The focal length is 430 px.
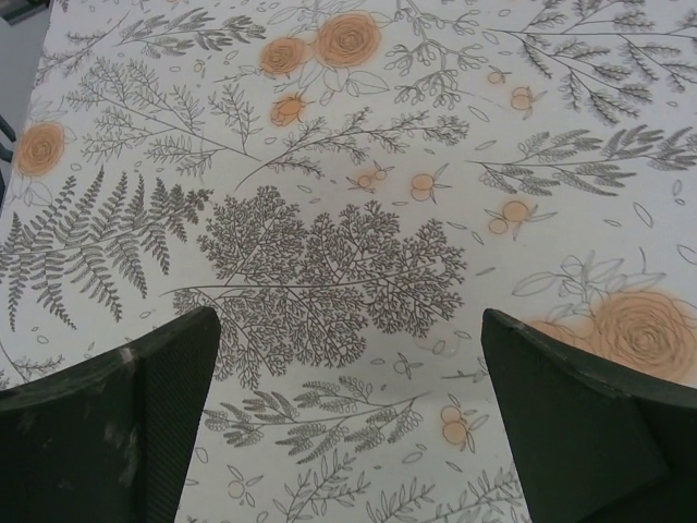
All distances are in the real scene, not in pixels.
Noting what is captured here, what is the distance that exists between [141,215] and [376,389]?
0.171m

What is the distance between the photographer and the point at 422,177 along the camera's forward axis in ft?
0.729

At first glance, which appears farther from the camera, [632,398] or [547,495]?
[547,495]

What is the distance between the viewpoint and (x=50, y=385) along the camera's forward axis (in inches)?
3.19

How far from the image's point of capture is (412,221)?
217 mm

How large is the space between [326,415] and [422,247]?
9.4 cm

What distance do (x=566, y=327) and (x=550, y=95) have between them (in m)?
0.119

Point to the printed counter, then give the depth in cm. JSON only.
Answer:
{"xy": [327, 142], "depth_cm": 23.9}

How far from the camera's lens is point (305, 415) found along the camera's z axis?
0.205 metres

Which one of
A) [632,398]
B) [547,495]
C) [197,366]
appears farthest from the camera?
[197,366]

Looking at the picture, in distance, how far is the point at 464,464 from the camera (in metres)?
0.185

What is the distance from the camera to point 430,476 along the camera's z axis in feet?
0.613

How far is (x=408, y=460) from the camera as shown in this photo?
0.625 ft

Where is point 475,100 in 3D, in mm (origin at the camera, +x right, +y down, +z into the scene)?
(70, -86, 226)

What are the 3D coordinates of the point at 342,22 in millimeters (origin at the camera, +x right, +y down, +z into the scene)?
(-1, -146, 257)

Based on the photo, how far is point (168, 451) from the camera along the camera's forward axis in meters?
0.110

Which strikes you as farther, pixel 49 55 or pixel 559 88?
pixel 49 55

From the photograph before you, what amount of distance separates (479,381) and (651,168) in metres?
0.129
